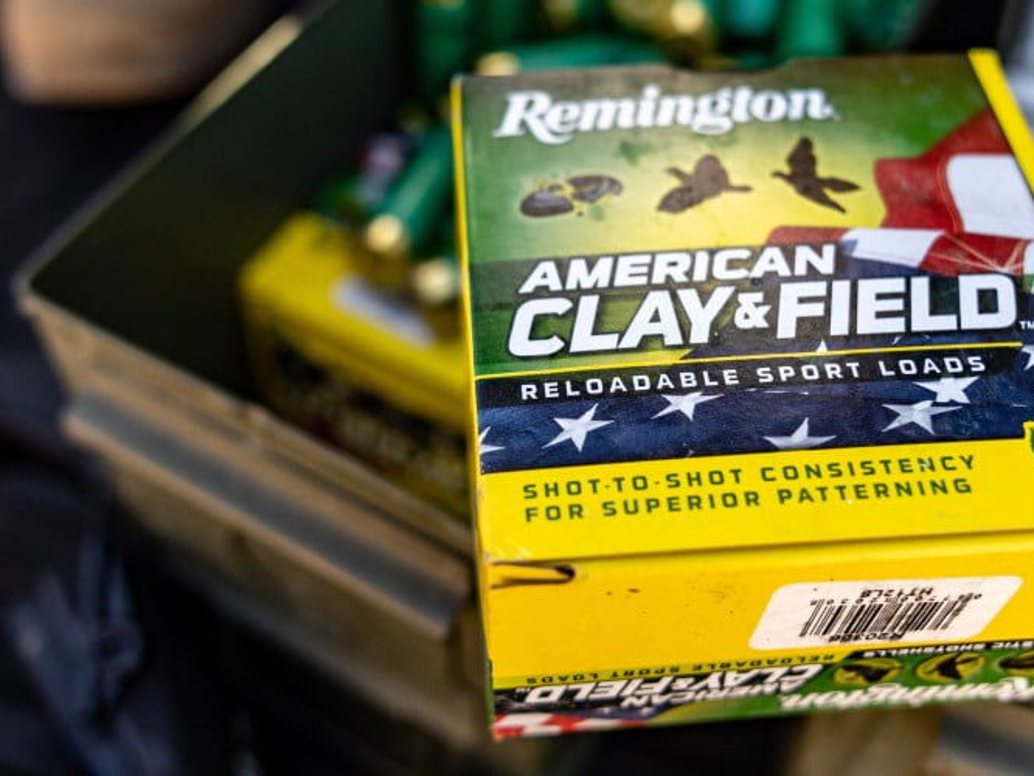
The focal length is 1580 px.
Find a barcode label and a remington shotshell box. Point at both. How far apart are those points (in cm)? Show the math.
Barcode label: pixel (881, 610), depth ≈ 23.0 cm
Remington shotshell box: pixel (794, 399), depth ≈ 23.8 cm
Offset across the image ≈ 3.3 cm
Depth offset = 23.8 - 23.0 = 0.8 cm
Distance = √(offset across the image² + depth offset²) = √(3.3² + 0.8²) = 3.4 cm
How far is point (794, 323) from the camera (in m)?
0.249
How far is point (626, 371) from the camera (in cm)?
24.2
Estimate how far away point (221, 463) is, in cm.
31.4
